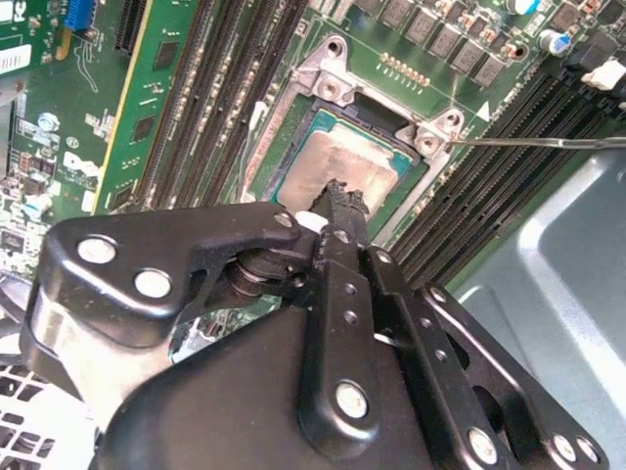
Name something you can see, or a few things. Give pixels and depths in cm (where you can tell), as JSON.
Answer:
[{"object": "thin wire locking lever", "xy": [548, 141]}, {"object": "cpu", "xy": [337, 162], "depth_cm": 16.2}]

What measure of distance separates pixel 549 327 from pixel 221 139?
6.09 inches

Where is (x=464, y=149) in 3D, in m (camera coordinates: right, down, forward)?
(0.066, -0.036, 0.166)

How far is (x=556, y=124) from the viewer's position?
6.21 inches

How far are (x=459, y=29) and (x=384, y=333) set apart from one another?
11.2 centimetres

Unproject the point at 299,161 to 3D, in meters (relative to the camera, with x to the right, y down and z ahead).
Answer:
(-0.005, -0.030, 0.165)

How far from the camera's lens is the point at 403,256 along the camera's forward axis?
19.8cm

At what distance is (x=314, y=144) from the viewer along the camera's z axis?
0.16 metres

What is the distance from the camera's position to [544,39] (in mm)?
139

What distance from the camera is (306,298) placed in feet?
0.31

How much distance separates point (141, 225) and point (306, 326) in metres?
0.04

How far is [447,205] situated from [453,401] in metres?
0.12

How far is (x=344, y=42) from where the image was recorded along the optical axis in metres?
0.14

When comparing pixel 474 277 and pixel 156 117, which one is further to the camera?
pixel 474 277

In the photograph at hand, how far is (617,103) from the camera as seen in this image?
0.14 metres

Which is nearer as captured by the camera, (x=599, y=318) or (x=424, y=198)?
(x=599, y=318)

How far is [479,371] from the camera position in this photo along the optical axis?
10.0cm

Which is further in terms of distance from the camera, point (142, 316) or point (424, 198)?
point (424, 198)
